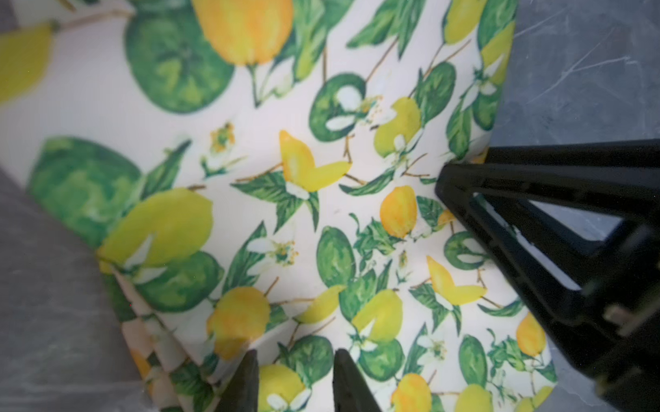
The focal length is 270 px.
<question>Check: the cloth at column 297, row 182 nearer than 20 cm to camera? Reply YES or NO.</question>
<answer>YES.</answer>
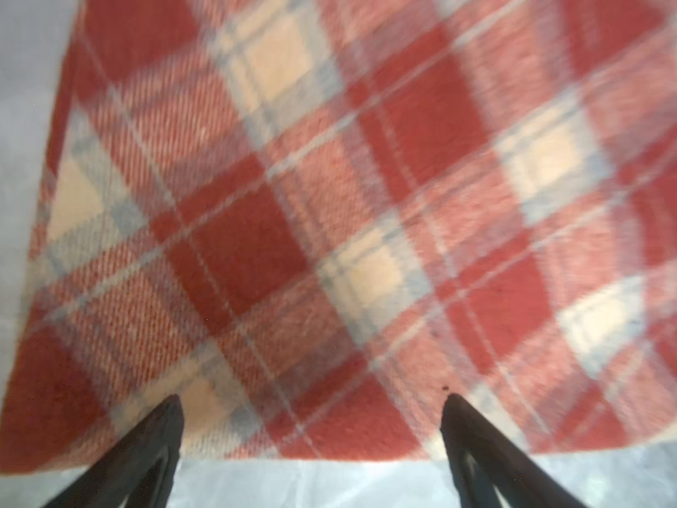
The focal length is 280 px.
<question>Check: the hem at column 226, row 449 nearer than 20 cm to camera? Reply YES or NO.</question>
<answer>YES.</answer>
